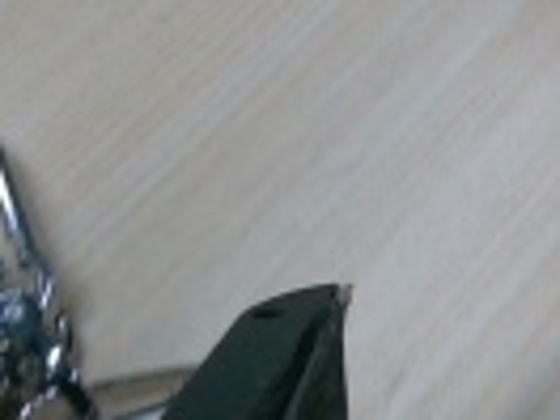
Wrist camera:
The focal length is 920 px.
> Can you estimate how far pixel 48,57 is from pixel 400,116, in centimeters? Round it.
That's roughly 7 cm.
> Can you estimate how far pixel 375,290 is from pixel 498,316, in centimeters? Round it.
That's roughly 2 cm.
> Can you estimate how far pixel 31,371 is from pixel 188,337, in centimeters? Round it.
That's roughly 2 cm.
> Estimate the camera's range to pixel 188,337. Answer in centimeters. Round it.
Depth: 16 cm.
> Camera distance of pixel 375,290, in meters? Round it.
The depth is 0.16 m.
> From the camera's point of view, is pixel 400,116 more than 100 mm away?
yes
